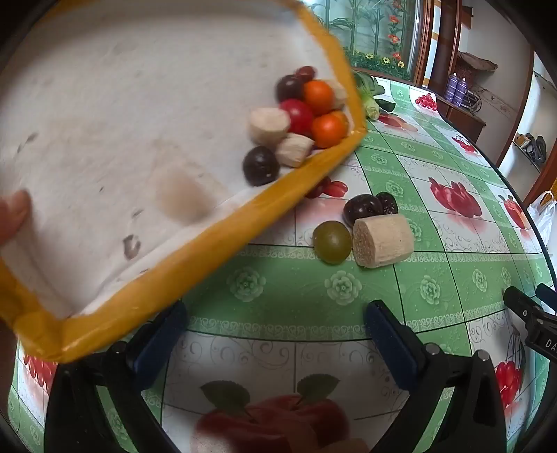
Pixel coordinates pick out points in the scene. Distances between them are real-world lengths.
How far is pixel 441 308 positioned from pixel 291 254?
0.113 m

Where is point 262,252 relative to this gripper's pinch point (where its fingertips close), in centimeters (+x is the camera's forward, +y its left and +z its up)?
(0.5, 0.8, 2.7)

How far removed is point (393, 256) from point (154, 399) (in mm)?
155

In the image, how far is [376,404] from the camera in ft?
0.256

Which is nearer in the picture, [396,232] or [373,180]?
[396,232]

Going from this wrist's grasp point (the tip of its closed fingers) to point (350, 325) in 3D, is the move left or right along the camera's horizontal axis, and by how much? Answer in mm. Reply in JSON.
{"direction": "right", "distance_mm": 42}

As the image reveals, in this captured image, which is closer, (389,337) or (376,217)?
(389,337)

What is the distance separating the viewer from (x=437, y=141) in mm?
269

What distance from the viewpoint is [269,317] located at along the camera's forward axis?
11.1cm

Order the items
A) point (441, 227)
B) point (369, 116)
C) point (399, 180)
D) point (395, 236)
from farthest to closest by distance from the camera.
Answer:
point (369, 116) > point (399, 180) > point (441, 227) > point (395, 236)

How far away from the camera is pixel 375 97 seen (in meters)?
0.379

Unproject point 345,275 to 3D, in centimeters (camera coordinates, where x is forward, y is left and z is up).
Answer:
(12.6, -4.4, -2.2)

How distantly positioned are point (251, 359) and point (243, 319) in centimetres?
2.2

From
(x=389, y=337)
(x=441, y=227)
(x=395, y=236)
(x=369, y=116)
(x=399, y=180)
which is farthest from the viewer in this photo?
(x=369, y=116)

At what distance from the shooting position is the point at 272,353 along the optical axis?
0.323ft

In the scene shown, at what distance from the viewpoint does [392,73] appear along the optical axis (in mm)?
836

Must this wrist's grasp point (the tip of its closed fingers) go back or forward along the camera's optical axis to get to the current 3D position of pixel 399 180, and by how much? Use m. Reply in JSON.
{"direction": "forward", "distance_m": 0.054}

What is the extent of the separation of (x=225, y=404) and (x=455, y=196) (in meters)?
0.285

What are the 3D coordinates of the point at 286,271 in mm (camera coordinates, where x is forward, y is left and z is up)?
(128, -7, -19)

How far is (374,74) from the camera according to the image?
0.837 meters

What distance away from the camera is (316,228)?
127 mm

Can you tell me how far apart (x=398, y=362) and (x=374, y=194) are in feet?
0.463

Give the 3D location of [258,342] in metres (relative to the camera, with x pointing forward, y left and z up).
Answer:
(0.102, 0.009, -0.053)

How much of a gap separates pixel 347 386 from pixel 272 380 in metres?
0.039

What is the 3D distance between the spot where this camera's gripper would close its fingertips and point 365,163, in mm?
160

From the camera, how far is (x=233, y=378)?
3.53 inches

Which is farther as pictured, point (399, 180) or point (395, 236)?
point (399, 180)
